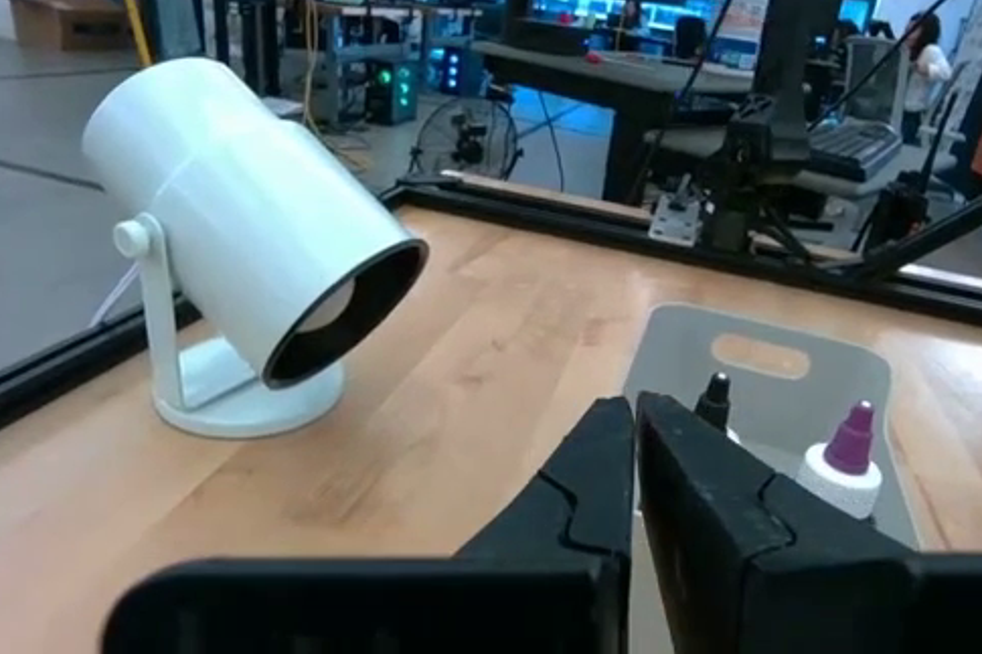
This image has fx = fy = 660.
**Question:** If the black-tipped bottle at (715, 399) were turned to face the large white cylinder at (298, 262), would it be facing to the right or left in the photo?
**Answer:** left

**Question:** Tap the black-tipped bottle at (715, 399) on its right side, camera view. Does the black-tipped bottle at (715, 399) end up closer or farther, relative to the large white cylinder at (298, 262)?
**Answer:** closer

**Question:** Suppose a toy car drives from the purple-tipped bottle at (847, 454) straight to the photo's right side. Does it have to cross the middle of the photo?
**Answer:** no

